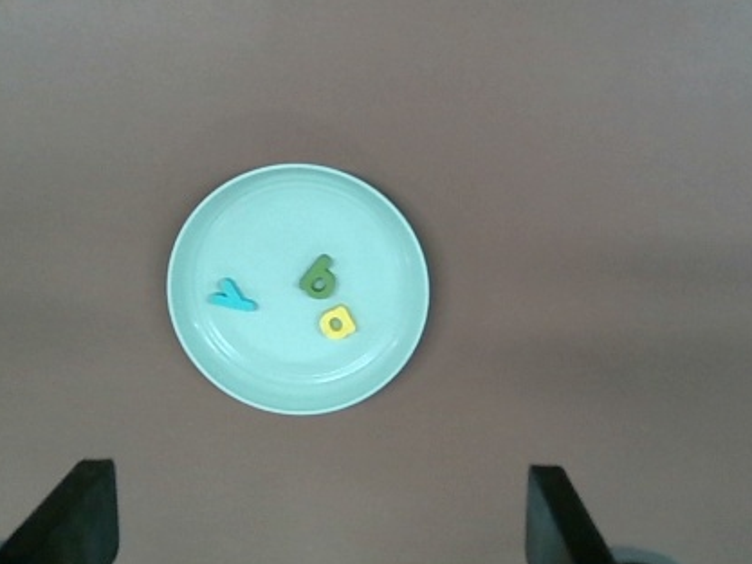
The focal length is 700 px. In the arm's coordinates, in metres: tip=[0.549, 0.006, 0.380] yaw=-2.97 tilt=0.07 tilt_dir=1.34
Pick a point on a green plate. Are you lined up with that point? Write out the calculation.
Green plate: pixel (370, 233)
Spot straight below the gripper: (368, 216)
Error right in the image ≈ 0.002 m
Error up in the image ≈ -0.013 m
Image right, in the arm's axes = (cos(yaw), sin(yaw)) = (cos(-2.97), sin(-2.97)) = (-0.985, -0.171)
Image up, in the arm's axes = (-sin(yaw), cos(yaw)) = (0.171, -0.985)
Move = error right × image right + error up × image up = 0.002 × (-0.985, -0.171) + (-0.013) × (0.171, -0.985) = (-0.004, 0.012) m
Target = tip + move = (0.549, 0.006) + (-0.004, 0.012) = (0.545, 0.018) m
Distance to move = √((-0.004)² + 0.012²) = 0.013 m
Lined up (within 0.02 m)? 0.013 < 0.02, so yes
